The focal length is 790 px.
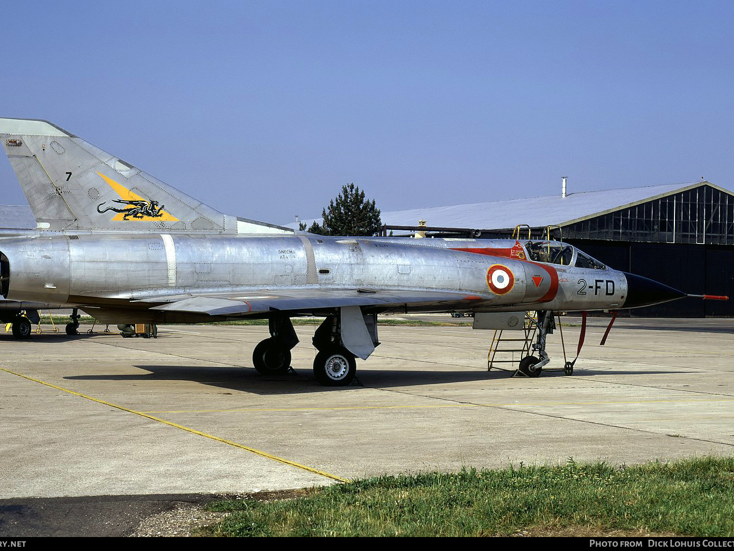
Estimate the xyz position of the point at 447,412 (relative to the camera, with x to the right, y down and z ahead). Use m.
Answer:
(1.20, 2.04, 11.82)

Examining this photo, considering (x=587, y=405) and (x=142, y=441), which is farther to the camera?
(x=587, y=405)

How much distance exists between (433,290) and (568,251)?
3920mm

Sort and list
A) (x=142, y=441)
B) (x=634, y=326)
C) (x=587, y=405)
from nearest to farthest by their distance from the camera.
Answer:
(x=142, y=441) < (x=587, y=405) < (x=634, y=326)

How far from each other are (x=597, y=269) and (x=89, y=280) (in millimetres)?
11180

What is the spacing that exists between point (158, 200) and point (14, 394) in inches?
177

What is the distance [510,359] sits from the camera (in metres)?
22.3

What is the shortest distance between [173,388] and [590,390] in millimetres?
7880

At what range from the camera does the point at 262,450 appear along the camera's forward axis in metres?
8.65

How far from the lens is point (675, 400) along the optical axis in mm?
13773

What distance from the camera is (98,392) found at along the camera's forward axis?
1345 cm

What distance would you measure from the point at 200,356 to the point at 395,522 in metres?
16.5

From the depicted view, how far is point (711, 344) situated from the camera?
100ft

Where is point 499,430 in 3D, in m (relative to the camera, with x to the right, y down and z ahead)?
(1.70, 1.99, 10.15)

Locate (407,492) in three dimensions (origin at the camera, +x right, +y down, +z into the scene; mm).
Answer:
(330, 1768, 6443)

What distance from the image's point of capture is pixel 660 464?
7.72 metres

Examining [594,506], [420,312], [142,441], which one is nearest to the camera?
[594,506]

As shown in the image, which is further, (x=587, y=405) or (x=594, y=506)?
(x=587, y=405)

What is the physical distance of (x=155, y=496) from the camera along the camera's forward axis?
6501mm

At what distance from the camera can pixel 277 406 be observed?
40.3 ft

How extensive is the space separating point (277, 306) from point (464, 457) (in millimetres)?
5935

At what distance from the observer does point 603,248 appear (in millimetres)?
59977

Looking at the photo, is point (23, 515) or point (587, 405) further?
point (587, 405)
